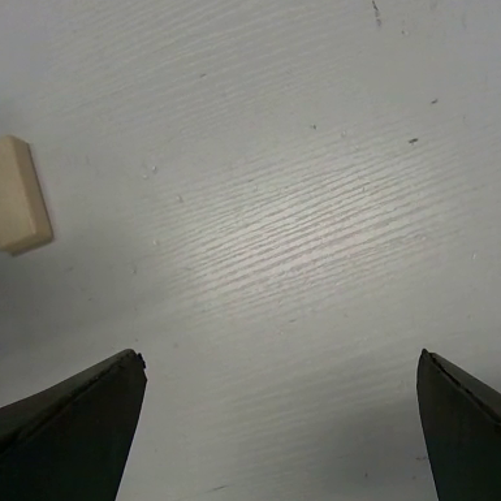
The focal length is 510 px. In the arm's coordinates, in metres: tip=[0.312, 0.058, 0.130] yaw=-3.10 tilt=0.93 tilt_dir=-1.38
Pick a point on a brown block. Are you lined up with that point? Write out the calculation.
Brown block: at (4, 167)
Going straight down, the gripper lands at: (333, 346)
Offset right in the picture ≈ -0.182 m
Offset up in the picture ≈ 0.099 m
Picture right, in the arm's axes = (cos(yaw), sin(yaw)) = (cos(-3.10), sin(-3.10)) = (-0.999, -0.042)
Picture up, in the arm's axes = (-sin(yaw), cos(yaw)) = (0.042, -0.999)
Move = offset right × picture right + offset up × picture up = -0.182 × (-0.999, -0.042) + 0.099 × (0.042, -0.999) = (0.186, -0.091) m
Goal = tip + move = (0.312, 0.058) + (0.186, -0.091) = (0.498, -0.033) m
Distance to move = √(0.186² + (-0.091)²) = 0.207 m
Lined up (within 0.02 m)? 0.207 ≥ 0.02, so no
